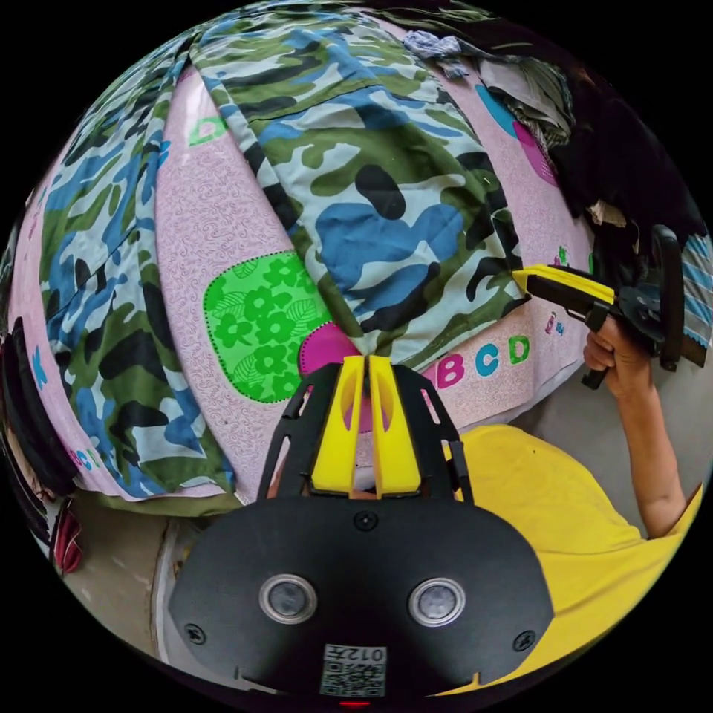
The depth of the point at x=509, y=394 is 24.6 cm.
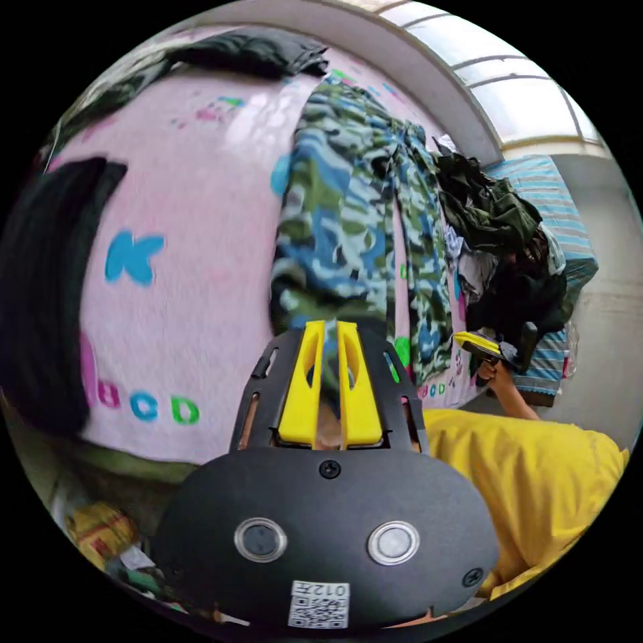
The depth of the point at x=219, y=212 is 19.9 cm.
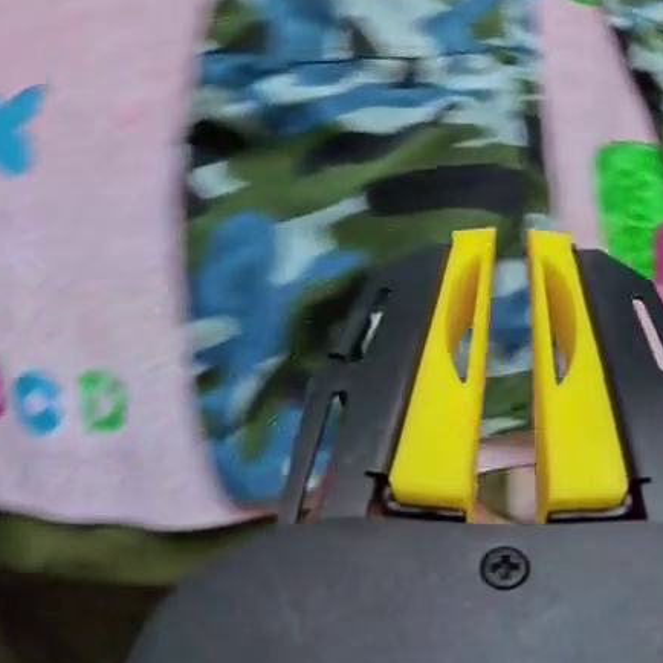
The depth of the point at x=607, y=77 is 23.9 cm.
